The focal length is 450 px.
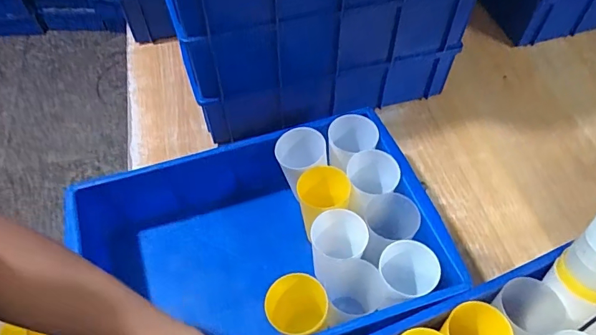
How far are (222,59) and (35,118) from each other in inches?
58.59

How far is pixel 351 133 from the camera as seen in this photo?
0.601 m

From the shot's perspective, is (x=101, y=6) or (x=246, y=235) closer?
(x=246, y=235)

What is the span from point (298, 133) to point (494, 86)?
39.7 centimetres

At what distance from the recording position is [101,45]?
185.6 centimetres

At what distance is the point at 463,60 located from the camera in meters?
0.792

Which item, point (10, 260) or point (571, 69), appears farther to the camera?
point (571, 69)

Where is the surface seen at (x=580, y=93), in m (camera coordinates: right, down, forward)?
(0.485, -0.126, 0.775)

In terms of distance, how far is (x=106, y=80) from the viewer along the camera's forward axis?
183.0 centimetres

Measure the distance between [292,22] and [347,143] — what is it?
0.553 feet

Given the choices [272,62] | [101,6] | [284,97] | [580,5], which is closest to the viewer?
[272,62]

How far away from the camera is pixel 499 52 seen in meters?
0.813

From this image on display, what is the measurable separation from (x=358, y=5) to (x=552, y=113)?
40.9 centimetres

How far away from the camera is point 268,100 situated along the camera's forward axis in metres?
0.672

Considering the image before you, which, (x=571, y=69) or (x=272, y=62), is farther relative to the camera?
(x=571, y=69)

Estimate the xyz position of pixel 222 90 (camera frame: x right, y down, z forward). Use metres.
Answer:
(-0.105, -0.105, 0.631)

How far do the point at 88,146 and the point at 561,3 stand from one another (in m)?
1.476

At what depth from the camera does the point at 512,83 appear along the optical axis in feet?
2.569

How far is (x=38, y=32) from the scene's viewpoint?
1910 millimetres

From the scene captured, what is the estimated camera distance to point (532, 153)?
0.696 m

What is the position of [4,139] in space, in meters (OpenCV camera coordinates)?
(-1.082, -0.100, 1.652)

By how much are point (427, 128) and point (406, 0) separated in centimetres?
21.8

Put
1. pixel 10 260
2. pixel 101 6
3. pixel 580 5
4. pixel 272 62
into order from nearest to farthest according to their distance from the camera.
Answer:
pixel 10 260
pixel 272 62
pixel 580 5
pixel 101 6
